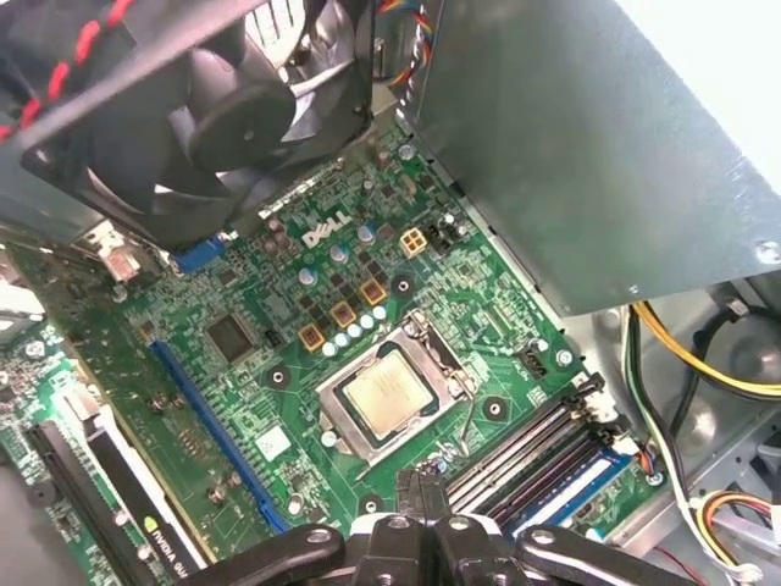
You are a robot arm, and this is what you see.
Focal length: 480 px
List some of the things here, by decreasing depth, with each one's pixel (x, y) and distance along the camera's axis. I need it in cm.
1. green motherboard: [366, 326]; 23.5 cm
2. yellow black cable: [746, 388]; 19.9 cm
3. gray metal box: [624, 151]; 14.3 cm
4. black cooling fan: [188, 117]; 13.4 cm
5. red black twisted cable: [94, 29]; 9.9 cm

